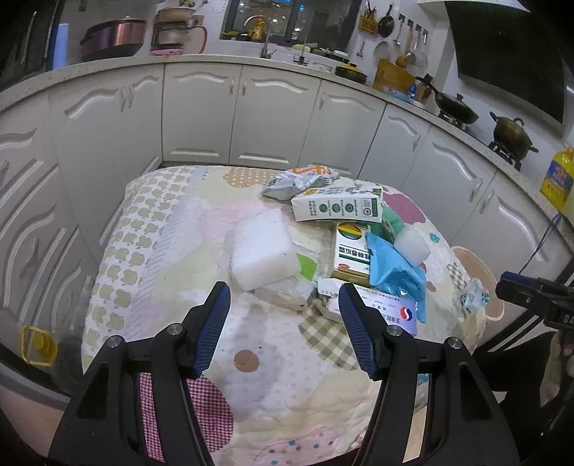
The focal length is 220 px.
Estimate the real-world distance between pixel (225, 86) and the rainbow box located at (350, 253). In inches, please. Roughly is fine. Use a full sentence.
Going straight from pixel (225, 86) to the rainbow box located at (350, 253) covers 47 in.

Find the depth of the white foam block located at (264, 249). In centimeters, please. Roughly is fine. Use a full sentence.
The white foam block located at (264, 249) has a depth from the camera of 19 cm.

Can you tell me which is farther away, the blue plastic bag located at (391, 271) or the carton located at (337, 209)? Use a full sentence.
In terms of distance to the camera, between the blue plastic bag located at (391, 271) and the carton located at (337, 209) the larger belongs to the carton.

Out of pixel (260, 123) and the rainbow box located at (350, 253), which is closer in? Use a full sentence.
Pixel (260, 123) and the rainbow box located at (350, 253) differ in depth, and the closer of them is the rainbow box located at (350, 253).

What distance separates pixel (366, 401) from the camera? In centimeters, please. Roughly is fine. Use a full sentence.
Pixel (366, 401) has a depth from the camera of 15 cm.

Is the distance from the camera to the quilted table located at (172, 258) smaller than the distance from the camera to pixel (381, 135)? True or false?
True.

